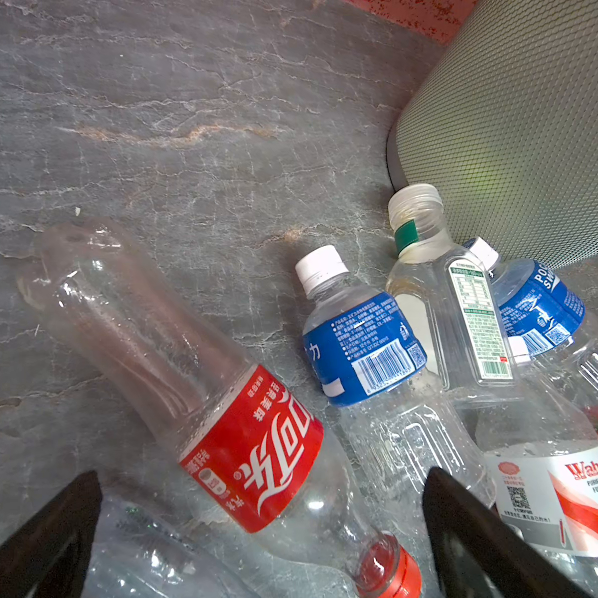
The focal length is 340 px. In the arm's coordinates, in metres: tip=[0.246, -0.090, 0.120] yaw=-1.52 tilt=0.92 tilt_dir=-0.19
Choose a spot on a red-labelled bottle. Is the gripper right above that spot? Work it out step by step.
Red-labelled bottle: at (241, 445)
Going straight down, the gripper lands at: (217, 479)
Error right in the picture ≈ 0.009 m
Error up in the picture ≈ 0.013 m
Picture right, in the arm's axes = (cos(yaw), sin(yaw)) = (cos(-1.52), sin(-1.52)) = (0.051, -0.999)
Picture up, in the arm's axes = (-sin(yaw), cos(yaw)) = (0.999, 0.051)
Move = error right * picture right + error up * picture up = 0.009 * (0.051, -0.999) + 0.013 * (0.999, 0.051) = (0.013, -0.008) m
Target = tip + move = (0.246, -0.090) + (0.013, -0.008) = (0.259, -0.098) m
Distance to move = sqrt(0.013^2 + (-0.008)^2) = 0.015 m
Lined up (within 0.02 m)? 0.015 < 0.02, so yes
